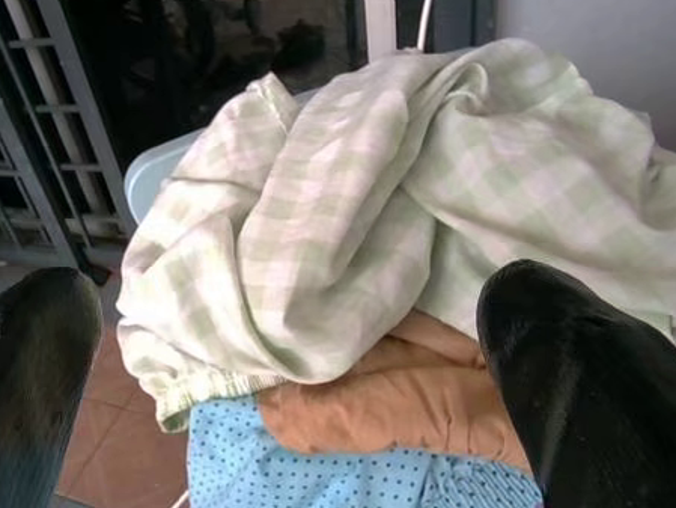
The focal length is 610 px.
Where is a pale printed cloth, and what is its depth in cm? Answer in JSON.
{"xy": [300, 229], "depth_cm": 29.6}
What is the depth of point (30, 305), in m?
0.081
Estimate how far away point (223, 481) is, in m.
0.345
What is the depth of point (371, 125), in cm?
29.0
